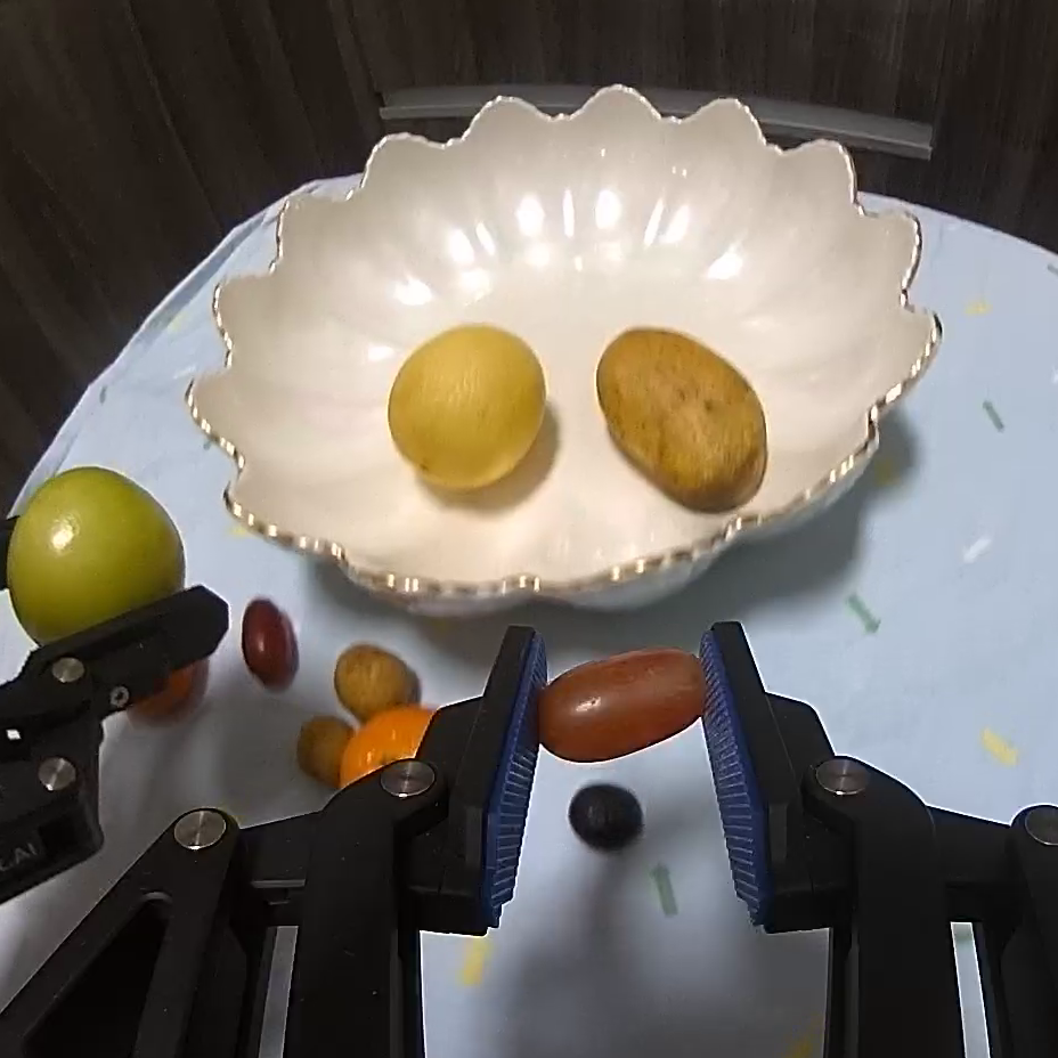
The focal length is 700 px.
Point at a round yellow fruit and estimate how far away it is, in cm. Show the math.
Pixel: (469, 405)
Opposite edges: (402, 457), (536, 357)
Size in the image = sqrt((536 - 402)^2 + (457 - 357)^2) = 167 px
Physical size: about 5.8 cm
Depth = focal length * physical size / size in the image = 700 * 5.8 / 167 = 24.3 cm
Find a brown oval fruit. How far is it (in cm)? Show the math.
Pixel: (682, 416)
Opposite edges: (609, 343), (757, 490)
Size in the image = sqrt((757 - 609)^2 + (490 - 343)^2) = 209 px
Physical size: about 7.5 cm
Depth = focal length * physical size / size in the image = 700 * 7.5 / 209 = 25.1 cm
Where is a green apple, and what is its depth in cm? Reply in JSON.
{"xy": [92, 553], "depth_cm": 12.0}
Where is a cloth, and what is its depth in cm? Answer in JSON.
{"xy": [1010, 587], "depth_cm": 22.0}
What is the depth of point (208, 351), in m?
0.334
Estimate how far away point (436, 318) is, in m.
0.328
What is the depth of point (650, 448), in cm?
24.0
